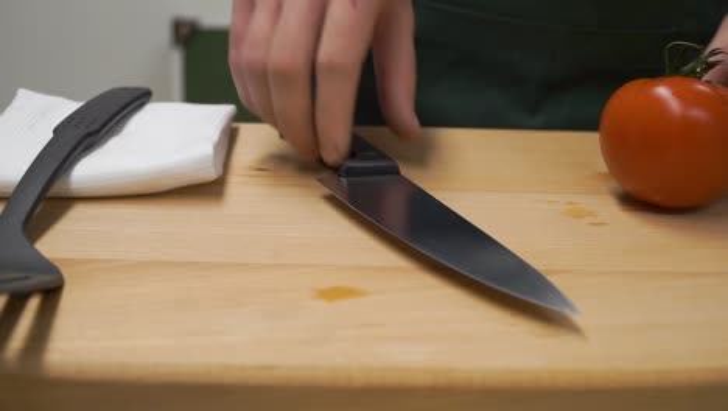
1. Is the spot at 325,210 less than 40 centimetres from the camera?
no
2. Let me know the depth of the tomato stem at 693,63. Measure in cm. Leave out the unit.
59.8
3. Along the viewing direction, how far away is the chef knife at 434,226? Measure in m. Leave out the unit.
0.534
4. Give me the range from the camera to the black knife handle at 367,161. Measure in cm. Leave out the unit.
60.4
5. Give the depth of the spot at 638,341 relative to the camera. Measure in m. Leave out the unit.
0.468
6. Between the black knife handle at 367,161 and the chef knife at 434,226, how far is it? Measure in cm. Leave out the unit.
8.5
